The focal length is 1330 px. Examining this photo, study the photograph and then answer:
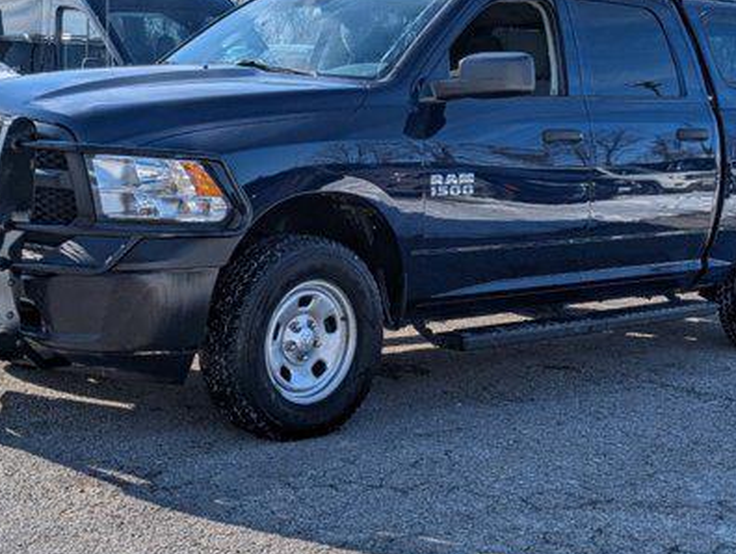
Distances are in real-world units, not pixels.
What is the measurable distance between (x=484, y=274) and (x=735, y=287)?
2310 millimetres

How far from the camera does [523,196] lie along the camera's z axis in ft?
19.3

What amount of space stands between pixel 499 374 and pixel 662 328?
6.86ft

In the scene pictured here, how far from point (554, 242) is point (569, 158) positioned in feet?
1.28

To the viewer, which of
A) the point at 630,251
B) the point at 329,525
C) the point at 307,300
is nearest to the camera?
the point at 329,525

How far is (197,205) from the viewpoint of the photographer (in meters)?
4.73

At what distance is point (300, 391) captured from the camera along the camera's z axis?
5177 millimetres

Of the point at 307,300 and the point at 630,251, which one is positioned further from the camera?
the point at 630,251

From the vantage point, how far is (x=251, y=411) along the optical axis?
196 inches

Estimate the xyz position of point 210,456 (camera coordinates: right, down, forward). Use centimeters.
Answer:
(-58, 66, 493)

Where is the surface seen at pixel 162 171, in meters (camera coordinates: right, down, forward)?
(-0.72, -0.37, 4.66)

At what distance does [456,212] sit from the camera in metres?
5.62

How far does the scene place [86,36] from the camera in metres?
14.0

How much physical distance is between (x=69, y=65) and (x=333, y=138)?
9.54 meters

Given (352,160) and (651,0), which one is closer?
(352,160)

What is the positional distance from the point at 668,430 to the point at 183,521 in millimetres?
2402

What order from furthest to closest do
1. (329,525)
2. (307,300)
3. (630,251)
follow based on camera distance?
(630,251) → (307,300) → (329,525)

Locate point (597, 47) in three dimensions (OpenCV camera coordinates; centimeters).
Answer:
(112, -112, 651)

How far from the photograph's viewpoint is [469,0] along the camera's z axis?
5.91m

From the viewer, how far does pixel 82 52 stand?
14.0 m

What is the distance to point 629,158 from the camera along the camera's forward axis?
6.45 m

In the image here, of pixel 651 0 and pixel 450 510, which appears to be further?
pixel 651 0

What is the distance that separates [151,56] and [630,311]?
8270 mm
